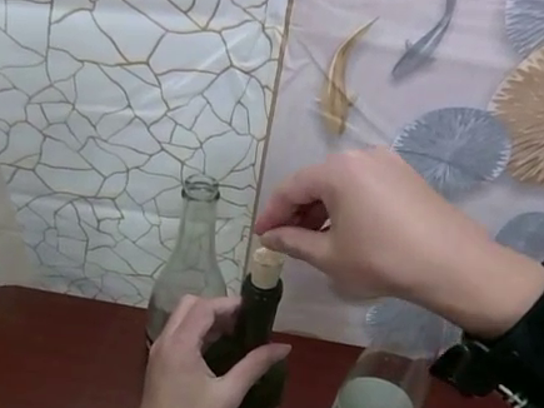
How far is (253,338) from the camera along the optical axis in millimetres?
438

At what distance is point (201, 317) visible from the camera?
16.82 inches

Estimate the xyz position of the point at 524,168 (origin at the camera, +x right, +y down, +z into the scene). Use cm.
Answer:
(21.9, -3.3, 54.9)

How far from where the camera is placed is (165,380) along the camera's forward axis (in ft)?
1.321

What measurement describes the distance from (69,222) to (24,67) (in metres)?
0.205

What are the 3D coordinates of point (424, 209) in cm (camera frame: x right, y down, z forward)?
(7.4, 0.4, 30.0)

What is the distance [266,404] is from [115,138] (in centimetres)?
31.2

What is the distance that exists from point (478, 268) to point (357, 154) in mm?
89

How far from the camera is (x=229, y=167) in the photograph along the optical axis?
23.84 inches

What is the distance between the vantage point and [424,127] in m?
0.542

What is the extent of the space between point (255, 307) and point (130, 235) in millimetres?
287

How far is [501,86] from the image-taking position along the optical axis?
1.676ft

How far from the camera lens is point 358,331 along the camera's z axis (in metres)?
0.726

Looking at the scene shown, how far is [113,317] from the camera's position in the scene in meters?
0.758

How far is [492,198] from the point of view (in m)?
0.577

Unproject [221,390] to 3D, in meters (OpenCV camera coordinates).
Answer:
(-0.035, 0.145, 0.410)

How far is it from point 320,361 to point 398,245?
0.482m
